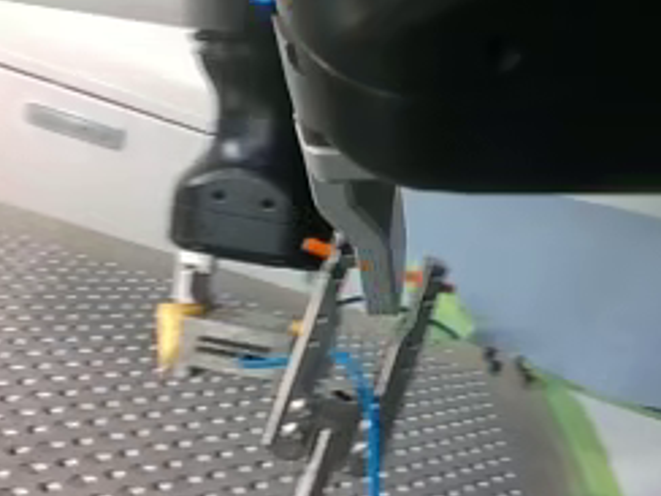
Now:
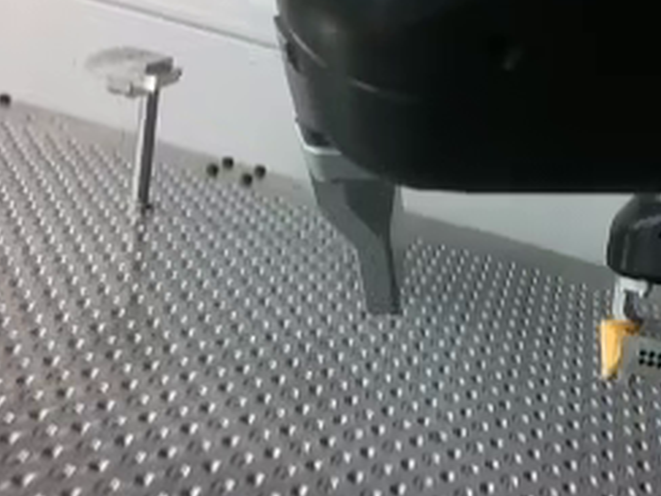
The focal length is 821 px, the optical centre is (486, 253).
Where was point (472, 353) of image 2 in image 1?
[74, 369]
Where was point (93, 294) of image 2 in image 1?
out of view
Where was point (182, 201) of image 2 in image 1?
out of view
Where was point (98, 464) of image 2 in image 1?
out of view
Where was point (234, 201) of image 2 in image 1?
out of view
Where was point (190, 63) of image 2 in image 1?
out of view
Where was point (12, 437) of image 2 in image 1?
out of view
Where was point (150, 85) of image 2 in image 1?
out of view
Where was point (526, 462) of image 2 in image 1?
[99, 485]
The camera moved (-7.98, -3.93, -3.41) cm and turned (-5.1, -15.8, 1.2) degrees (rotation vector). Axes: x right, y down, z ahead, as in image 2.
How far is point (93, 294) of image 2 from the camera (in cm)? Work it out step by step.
Match in image 1: out of view, so can't triangulate
Estimated depth ≈ 47.0 cm
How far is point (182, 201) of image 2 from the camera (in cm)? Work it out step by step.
Match in image 1: out of view, so can't triangulate
Estimated depth ≈ 62.7 cm
